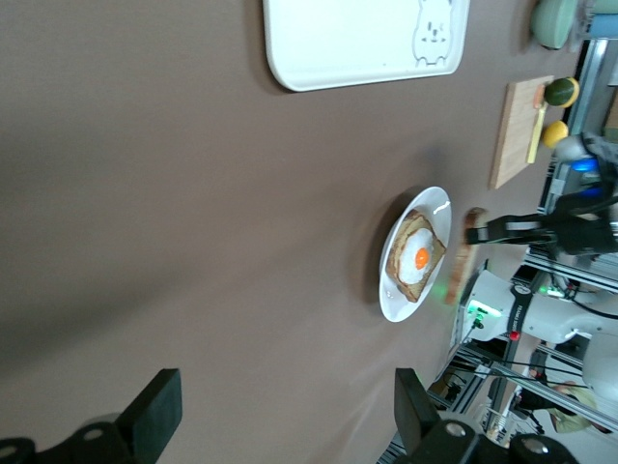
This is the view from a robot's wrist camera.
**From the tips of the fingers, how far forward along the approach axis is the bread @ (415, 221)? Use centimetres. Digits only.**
40

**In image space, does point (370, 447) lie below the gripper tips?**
yes

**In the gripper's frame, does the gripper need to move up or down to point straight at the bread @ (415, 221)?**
up

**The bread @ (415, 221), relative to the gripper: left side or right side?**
right

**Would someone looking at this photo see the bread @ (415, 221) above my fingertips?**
yes

